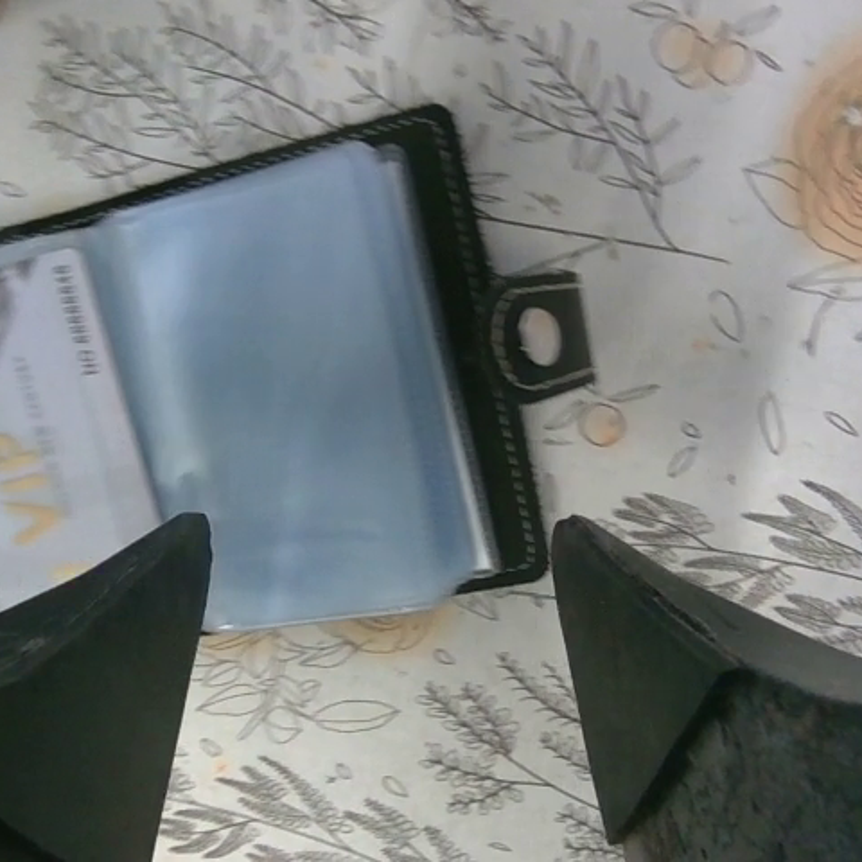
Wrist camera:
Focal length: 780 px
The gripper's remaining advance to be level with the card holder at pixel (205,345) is 0.041 metres.
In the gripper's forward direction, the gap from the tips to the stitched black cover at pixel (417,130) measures 0.069 metres.
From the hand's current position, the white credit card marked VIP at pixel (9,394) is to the left.
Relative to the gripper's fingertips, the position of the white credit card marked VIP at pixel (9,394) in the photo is higher.
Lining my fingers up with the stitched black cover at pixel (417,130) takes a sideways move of 0.007 metres to the right.
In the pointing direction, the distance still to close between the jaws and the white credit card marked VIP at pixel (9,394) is 0.040 metres.
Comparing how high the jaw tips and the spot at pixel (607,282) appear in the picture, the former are lower.
